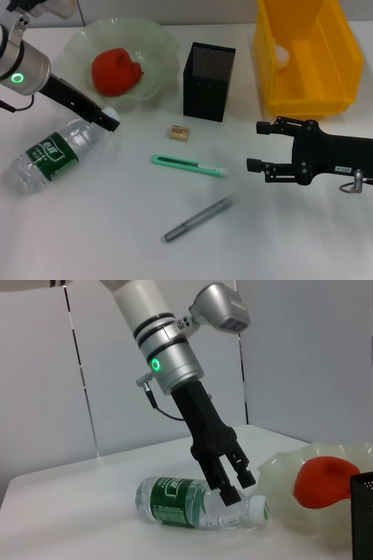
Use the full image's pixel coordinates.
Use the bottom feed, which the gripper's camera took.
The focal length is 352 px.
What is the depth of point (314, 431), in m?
0.724
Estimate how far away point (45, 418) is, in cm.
80.8
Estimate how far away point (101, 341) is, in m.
0.815
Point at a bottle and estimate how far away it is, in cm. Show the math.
Position in the image: (174, 501)
Edges: (135, 499), (268, 509)
Apparent size = √((268 - 135)² + (509 - 499)²) = 133 px
True size ≈ 18.0 cm
Depth = focal length · true size / apparent size = 352 · 18.0 / 133 = 47.6 cm
